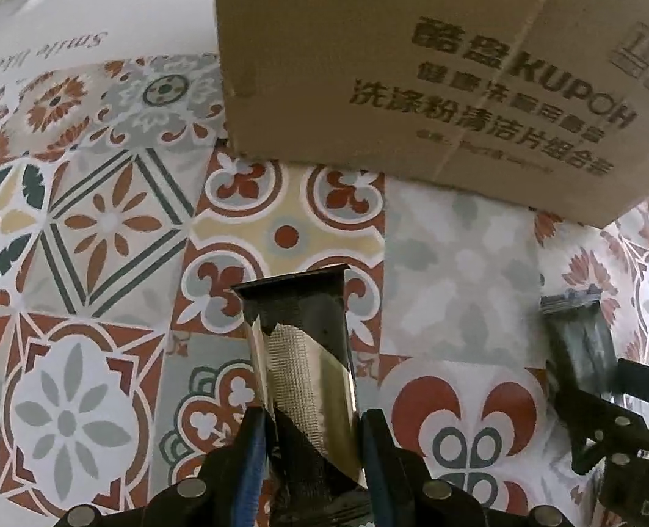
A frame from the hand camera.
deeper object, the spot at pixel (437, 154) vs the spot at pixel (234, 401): the spot at pixel (437, 154)
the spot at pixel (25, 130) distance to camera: 18.9 centimeters
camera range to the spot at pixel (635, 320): 18.2 centimeters
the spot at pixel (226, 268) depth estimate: 16.2 centimeters
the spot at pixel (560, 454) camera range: 14.4 centimeters
